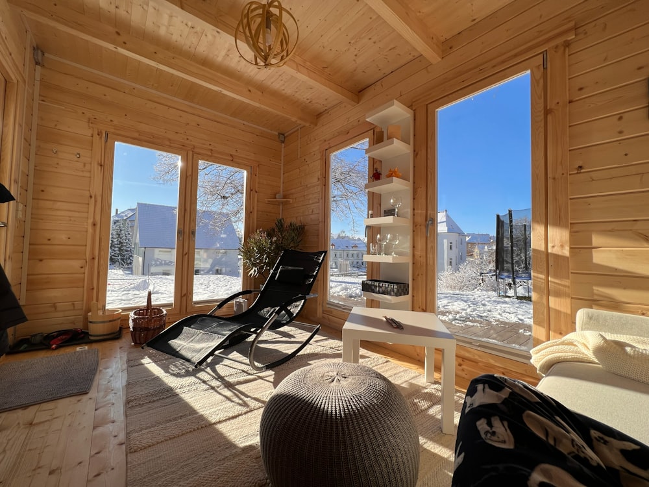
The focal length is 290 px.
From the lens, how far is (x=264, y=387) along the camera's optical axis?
2014mm

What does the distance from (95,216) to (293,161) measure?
2662 millimetres

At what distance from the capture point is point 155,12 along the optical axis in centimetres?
245

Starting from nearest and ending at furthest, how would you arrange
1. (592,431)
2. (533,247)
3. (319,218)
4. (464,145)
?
(592,431)
(533,247)
(464,145)
(319,218)

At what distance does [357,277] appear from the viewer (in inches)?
141

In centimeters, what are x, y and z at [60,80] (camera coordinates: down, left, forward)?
(-174, 283, 308)

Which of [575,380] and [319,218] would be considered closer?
[575,380]

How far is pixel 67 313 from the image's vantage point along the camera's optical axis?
10.1 feet

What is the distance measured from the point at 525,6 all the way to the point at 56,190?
461 cm

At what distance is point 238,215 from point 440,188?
2888 mm

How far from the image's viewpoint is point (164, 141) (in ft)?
12.2

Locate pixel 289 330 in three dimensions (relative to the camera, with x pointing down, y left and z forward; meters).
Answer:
(1.03, 0.41, 3.39)

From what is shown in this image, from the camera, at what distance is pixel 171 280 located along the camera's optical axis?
3.71 m

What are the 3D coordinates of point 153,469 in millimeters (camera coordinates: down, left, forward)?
(986, 745, 1253)

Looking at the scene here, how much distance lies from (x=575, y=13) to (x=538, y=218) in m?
1.39

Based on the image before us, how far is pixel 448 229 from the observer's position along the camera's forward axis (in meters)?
2.63

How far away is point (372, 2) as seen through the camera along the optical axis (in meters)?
2.09

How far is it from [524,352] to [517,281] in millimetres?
511

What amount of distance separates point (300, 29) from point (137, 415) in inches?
127

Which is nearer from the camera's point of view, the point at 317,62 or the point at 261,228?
the point at 317,62

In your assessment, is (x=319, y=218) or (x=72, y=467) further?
(x=319, y=218)

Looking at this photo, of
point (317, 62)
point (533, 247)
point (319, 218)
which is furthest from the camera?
point (319, 218)

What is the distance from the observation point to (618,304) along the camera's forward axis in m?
1.69
